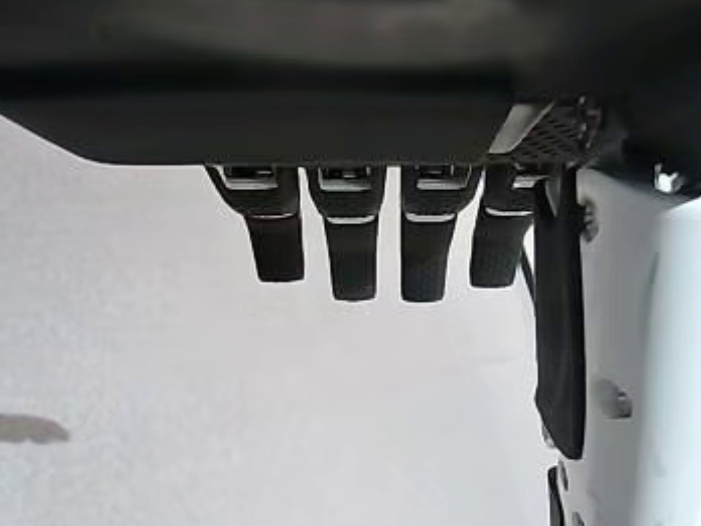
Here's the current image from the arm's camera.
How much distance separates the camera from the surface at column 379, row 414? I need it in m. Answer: around 0.949m
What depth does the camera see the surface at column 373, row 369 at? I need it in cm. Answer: around 97.1cm
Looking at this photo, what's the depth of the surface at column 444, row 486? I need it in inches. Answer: around 39.5in
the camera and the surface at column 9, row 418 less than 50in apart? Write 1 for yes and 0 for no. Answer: 1
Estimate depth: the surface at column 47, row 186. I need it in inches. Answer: around 27.0in
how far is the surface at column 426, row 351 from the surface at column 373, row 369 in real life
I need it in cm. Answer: around 14.5cm
